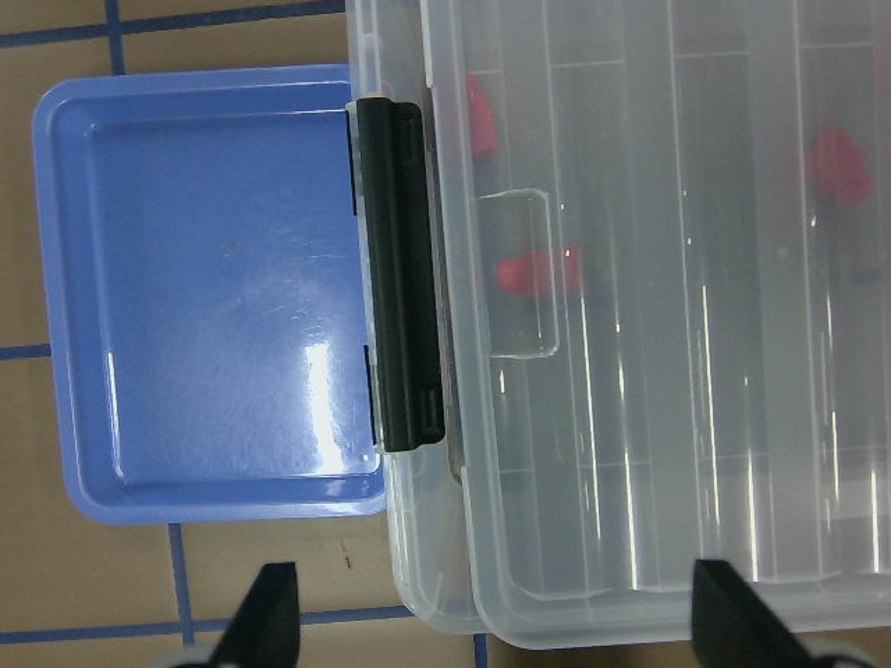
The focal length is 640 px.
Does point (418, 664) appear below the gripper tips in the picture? yes
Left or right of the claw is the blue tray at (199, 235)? left
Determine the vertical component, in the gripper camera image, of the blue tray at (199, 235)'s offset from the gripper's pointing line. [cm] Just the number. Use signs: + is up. 9.9
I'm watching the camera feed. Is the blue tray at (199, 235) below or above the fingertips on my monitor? above
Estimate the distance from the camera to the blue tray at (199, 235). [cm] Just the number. 50.0
